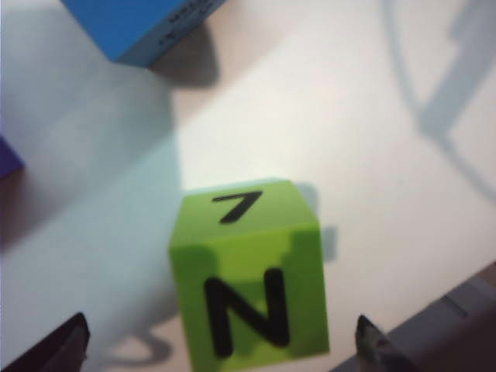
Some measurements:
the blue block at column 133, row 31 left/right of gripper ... left
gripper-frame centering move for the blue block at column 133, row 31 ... left 0.02 m / up 0.07 m
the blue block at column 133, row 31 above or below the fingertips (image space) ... above
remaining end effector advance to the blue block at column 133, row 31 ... 0.04 m
